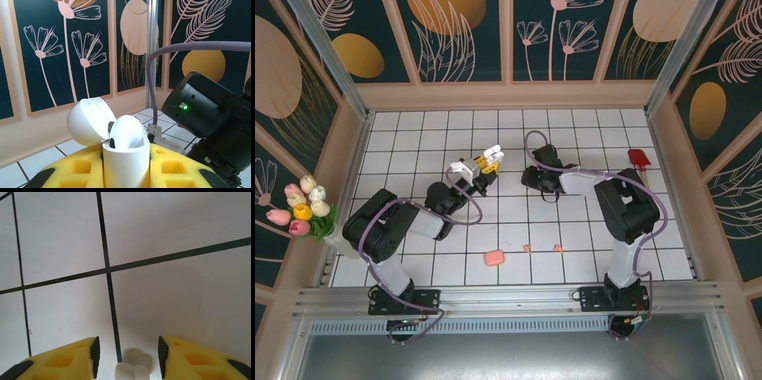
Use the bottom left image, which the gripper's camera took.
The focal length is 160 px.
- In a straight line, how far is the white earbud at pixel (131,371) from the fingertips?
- 2.2 cm
